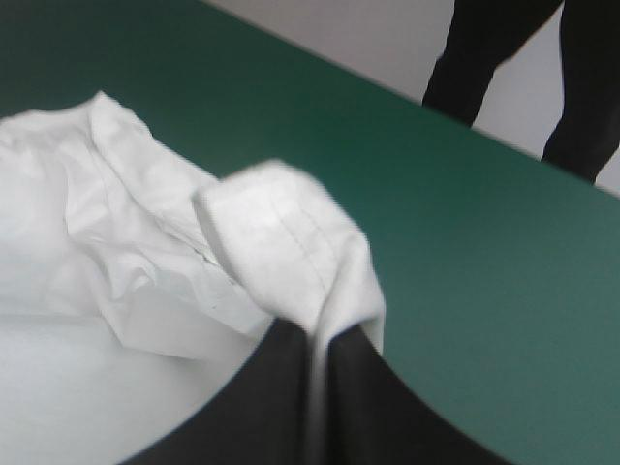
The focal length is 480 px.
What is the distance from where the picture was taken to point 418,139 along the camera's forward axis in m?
0.546

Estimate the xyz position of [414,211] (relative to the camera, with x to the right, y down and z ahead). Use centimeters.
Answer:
(11.1, 0.2, 50.5)

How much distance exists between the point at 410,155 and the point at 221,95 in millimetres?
236

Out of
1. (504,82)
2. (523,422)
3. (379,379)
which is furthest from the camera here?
(504,82)

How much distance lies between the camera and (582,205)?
0.503m

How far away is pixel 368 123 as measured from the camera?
0.558 m

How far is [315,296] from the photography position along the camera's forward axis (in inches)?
4.26

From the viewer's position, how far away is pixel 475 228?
49.5 centimetres

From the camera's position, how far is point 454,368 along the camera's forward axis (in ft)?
1.420

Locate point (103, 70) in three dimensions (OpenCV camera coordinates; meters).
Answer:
(-0.253, -0.172, 0.594)

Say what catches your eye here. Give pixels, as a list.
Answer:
- shirt [97,242]
- stitched hem [281,242]

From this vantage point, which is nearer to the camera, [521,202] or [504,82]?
[521,202]

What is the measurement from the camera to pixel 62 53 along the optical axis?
0.607m

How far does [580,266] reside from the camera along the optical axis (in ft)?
1.552

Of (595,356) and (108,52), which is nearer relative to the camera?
(595,356)

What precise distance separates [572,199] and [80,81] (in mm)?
576

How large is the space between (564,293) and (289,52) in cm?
41.5
